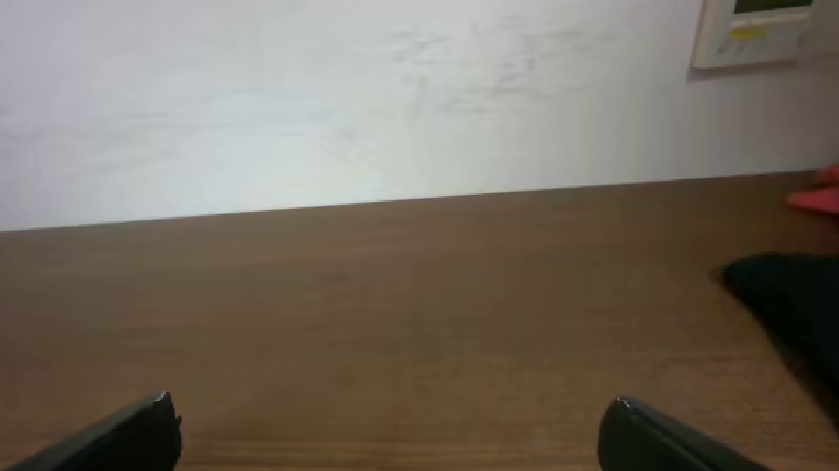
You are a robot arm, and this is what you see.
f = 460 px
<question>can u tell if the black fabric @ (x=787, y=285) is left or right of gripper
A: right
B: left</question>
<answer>A</answer>
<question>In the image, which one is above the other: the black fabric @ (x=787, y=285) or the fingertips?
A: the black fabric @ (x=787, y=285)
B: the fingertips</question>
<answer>A</answer>
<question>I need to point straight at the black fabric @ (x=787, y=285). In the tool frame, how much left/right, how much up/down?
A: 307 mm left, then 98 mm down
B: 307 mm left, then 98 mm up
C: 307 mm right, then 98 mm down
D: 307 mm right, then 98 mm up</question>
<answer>C</answer>
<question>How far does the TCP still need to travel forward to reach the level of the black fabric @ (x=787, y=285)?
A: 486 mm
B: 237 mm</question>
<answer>B</answer>
